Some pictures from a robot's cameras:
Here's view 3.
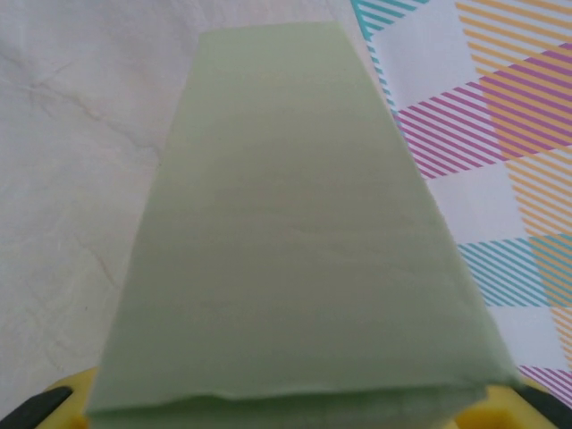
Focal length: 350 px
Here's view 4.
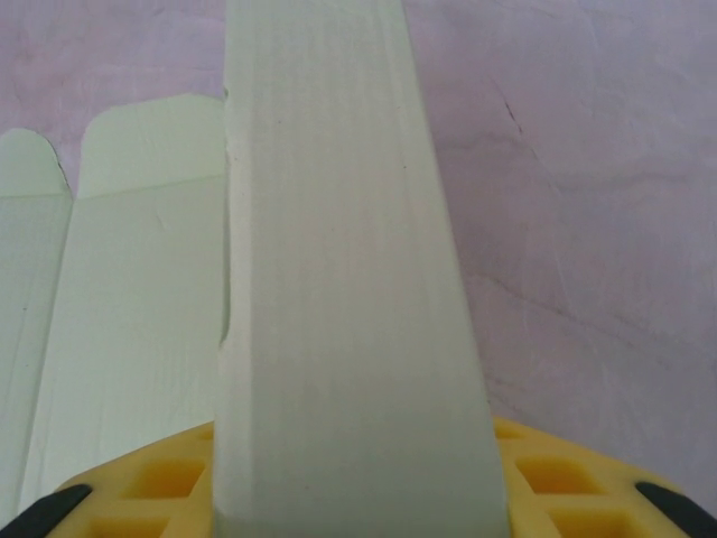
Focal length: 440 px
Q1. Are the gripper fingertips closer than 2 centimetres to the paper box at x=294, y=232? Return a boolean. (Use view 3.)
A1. False

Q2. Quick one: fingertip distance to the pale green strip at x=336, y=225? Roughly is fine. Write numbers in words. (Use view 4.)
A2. Five centimetres.

